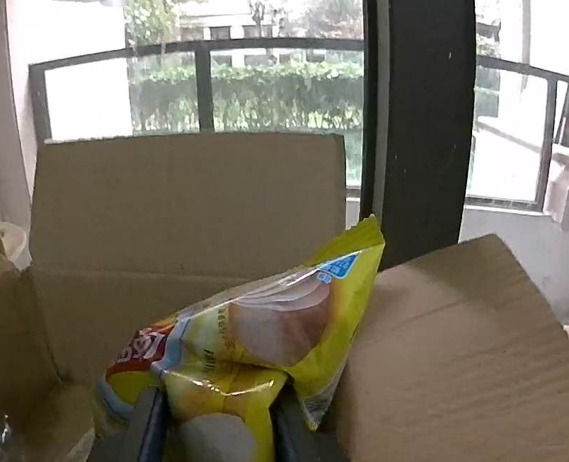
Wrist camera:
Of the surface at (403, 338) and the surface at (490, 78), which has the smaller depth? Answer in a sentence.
The nearer one is the surface at (403, 338).
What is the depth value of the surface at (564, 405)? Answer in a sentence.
The depth is 13.6 cm.
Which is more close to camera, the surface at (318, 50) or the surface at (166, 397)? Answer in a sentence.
The surface at (166, 397) is in front.
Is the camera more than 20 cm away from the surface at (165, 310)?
yes
